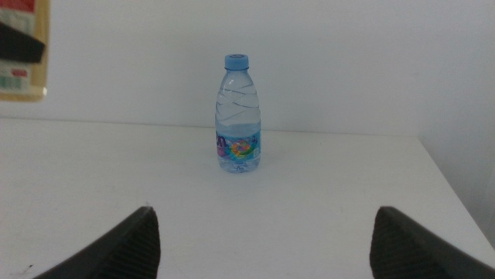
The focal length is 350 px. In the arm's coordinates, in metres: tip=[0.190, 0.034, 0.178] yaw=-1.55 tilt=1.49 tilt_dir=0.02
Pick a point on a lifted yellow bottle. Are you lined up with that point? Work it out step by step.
Lifted yellow bottle: at (21, 65)
Going straight down, the gripper lands: below the picture
Gap right in the picture ≈ -0.209 m
Gap up in the picture ≈ 0.212 m
Picture right, in the arm's axes = (cos(yaw), sin(yaw)) = (cos(-1.55), sin(-1.55)) = (0.021, -1.000)
Picture up, in the arm's axes = (-sin(yaw), cos(yaw)) = (1.000, 0.021)
Move = gap right × picture right + gap up × picture up = -0.209 × (0.021, -1.000) + 0.212 × (1.000, 0.021) = (0.208, 0.213) m
Goal = tip + move = (0.190, 0.034) + (0.208, 0.213) = (0.398, 0.247) m
Distance to move = √(0.208² + 0.213²) = 0.298 m
Lined up (within 0.02 m)? 0.298 ≥ 0.02, so no
